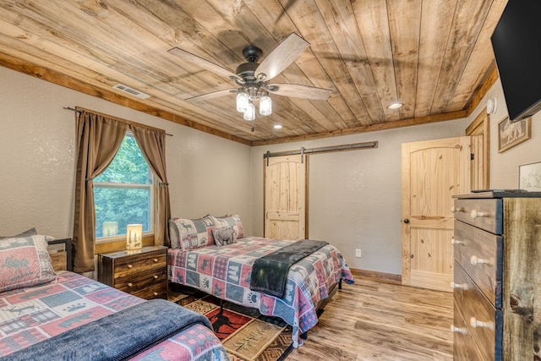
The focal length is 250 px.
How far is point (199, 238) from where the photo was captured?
11.2ft

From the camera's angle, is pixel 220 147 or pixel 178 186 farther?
pixel 220 147

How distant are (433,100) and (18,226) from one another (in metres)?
4.58

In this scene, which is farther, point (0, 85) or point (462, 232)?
point (0, 85)

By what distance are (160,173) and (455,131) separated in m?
4.21

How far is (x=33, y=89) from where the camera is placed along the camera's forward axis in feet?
7.76

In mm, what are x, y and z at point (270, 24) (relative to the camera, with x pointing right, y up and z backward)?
(-3, 1047, -1695)

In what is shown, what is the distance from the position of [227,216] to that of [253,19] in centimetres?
316

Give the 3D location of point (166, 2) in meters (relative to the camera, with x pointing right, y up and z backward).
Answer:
(-0.62, 1.07, -1.51)

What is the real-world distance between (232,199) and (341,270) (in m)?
2.40

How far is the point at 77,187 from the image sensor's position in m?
2.63

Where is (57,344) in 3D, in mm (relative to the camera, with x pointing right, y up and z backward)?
(-919, -706, -1084)

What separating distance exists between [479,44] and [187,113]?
3.28 m

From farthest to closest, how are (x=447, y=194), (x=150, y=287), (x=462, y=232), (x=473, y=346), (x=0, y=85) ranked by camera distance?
1. (x=447, y=194)
2. (x=150, y=287)
3. (x=0, y=85)
4. (x=462, y=232)
5. (x=473, y=346)

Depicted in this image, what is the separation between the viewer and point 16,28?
179 centimetres

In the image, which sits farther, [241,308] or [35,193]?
[241,308]

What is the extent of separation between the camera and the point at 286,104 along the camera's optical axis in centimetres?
319

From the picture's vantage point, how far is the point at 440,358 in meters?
2.08

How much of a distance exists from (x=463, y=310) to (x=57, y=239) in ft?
10.9

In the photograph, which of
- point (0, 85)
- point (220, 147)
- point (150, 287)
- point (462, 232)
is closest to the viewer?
point (462, 232)

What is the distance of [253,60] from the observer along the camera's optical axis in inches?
80.1

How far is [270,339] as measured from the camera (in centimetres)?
235

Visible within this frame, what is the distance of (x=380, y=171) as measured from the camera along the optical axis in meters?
4.12
